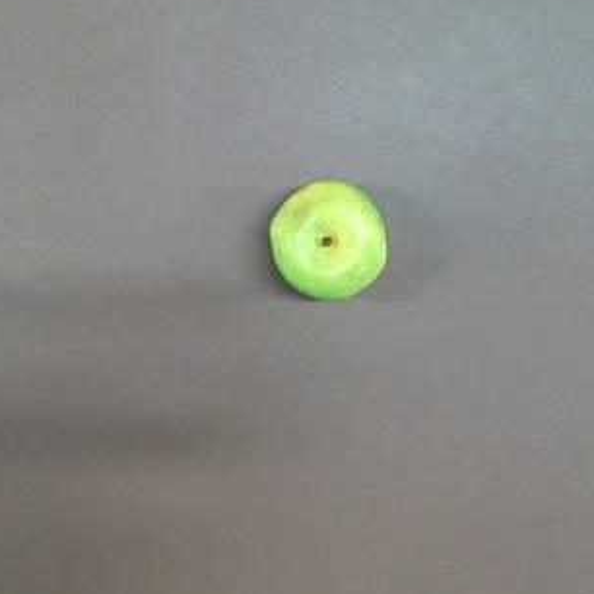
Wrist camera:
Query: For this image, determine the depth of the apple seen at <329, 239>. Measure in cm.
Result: 46.7 cm
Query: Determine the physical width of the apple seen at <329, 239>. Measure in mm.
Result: 70 mm
